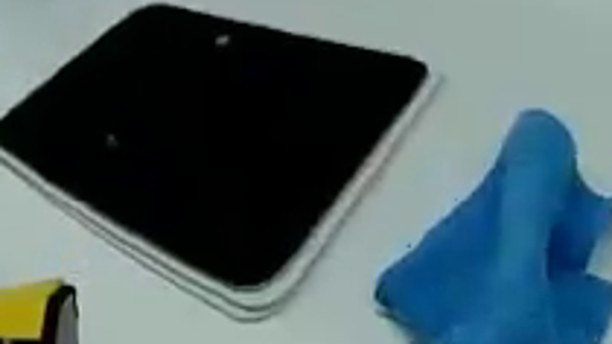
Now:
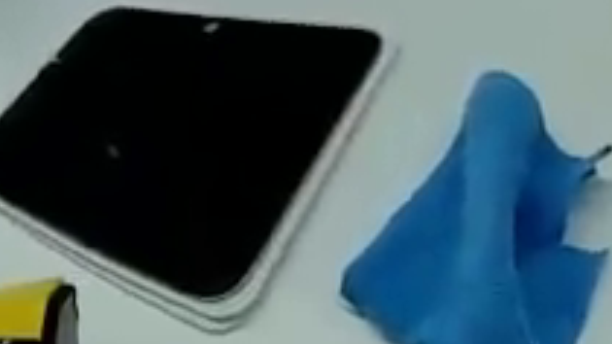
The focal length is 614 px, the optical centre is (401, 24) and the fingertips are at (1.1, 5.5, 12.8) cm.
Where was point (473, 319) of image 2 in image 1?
[505, 324]
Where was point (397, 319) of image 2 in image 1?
[429, 323]
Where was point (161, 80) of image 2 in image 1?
[202, 79]
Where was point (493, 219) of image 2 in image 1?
[528, 240]
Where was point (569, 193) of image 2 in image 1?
[597, 225]
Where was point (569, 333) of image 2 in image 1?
out of view
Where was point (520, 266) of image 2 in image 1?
[551, 281]
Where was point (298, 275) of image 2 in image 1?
[333, 275]
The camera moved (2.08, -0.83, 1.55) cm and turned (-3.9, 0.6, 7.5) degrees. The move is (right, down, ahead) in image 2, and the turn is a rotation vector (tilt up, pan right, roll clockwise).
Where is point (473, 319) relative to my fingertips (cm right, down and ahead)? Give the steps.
In image 1: (505, 324)
Lens distortion: too large to triangulate
Depth by eye ≈ 15.5 cm
Right of the camera ≈ 2.0 cm
Down from the camera ≈ 8.1 cm
From the fingertips = (right, down, depth) - fingertips = (2.0, 8.1, 15.5) - (1.1, 5.5, 12.8) = (0.9, 2.6, 2.7) cm
Between the fingers? no
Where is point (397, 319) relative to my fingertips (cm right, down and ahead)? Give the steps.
In image 1: (429, 323)
Lens distortion: too large to triangulate
Depth by eye ≈ 18.0 cm
Right of the camera ≈ -0.1 cm
Down from the camera ≈ 9.4 cm
From the fingertips = (right, down, depth) - fingertips = (-0.1, 9.4, 18.0) - (1.1, 5.5, 12.8) = (-1.2, 3.9, 5.2) cm
Between the fingers? no
